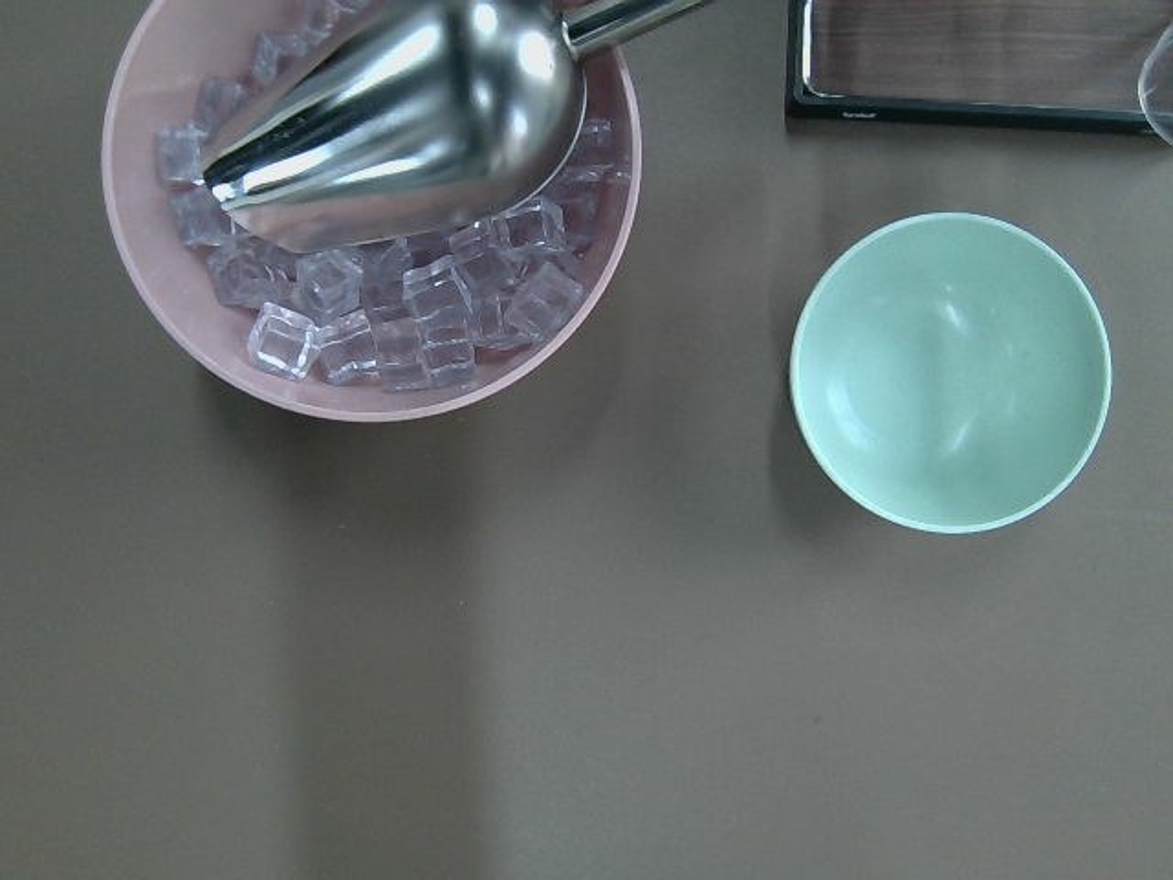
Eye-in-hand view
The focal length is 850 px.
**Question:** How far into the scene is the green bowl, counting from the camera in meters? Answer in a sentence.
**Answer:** The camera sees the green bowl at a depth of 0.40 m.

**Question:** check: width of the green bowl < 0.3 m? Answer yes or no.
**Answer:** Yes.

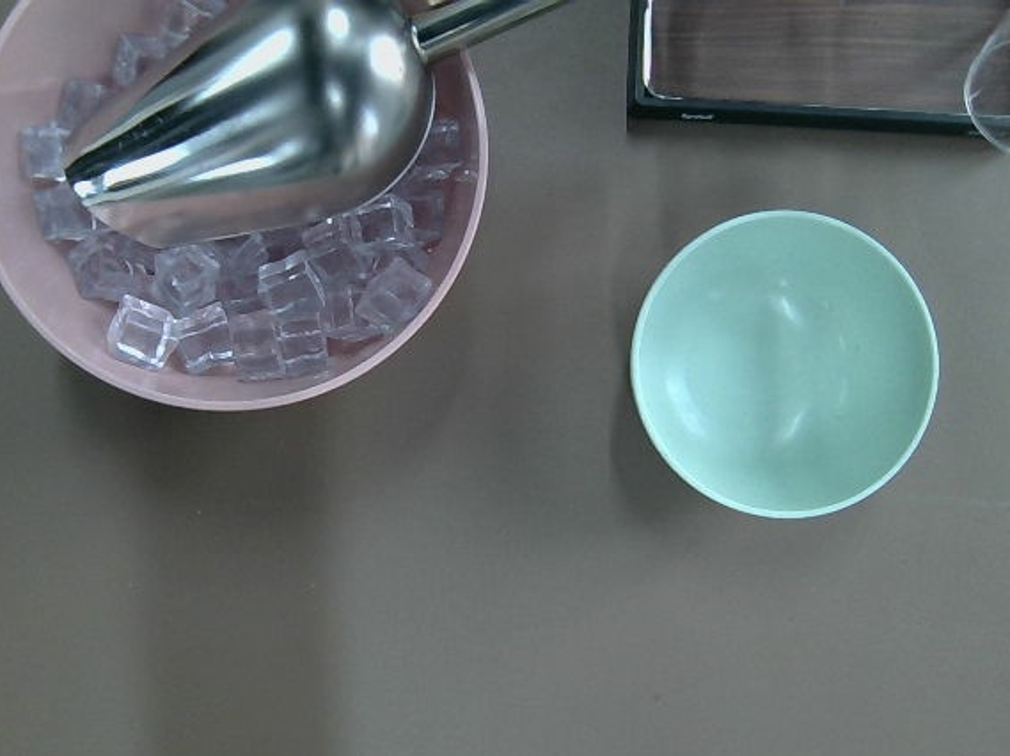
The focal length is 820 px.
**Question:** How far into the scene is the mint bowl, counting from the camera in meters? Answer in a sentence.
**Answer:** The camera sees the mint bowl at a depth of 0.40 m.

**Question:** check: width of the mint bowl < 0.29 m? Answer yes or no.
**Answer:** Yes.

